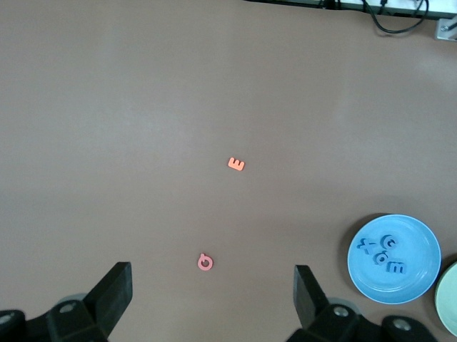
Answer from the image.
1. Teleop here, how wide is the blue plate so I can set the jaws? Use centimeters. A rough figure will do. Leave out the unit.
20
